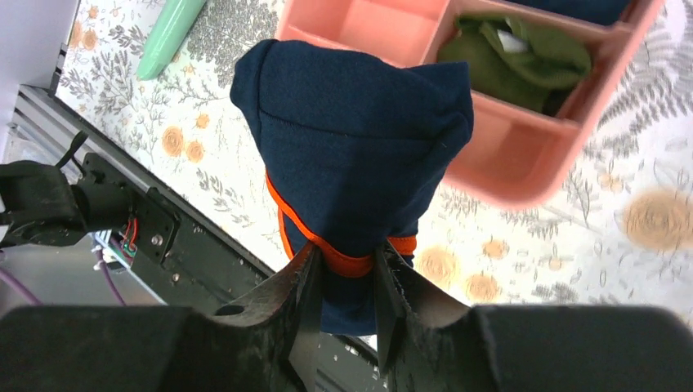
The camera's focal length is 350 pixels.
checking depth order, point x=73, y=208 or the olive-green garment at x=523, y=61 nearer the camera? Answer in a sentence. Comparing point x=73, y=208 and the olive-green garment at x=523, y=61, the smaller distance from the camera belongs to the olive-green garment at x=523, y=61.
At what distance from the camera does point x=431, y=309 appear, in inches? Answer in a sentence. Seen from the camera, point x=431, y=309 lies at a depth of 2.9 in.
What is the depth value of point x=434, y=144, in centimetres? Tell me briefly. Measured from the camera, point x=434, y=144 is 10.7 cm away.
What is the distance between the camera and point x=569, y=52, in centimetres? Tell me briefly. The range from the camera to point x=569, y=52 is 22.0 cm.
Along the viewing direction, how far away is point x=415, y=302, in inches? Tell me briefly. The distance between the lens and point x=415, y=302 is 3.1 in.
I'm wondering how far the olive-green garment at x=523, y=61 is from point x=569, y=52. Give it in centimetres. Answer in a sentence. distance from point x=569, y=52 to the olive-green garment at x=523, y=61 is roughly 2.6 cm
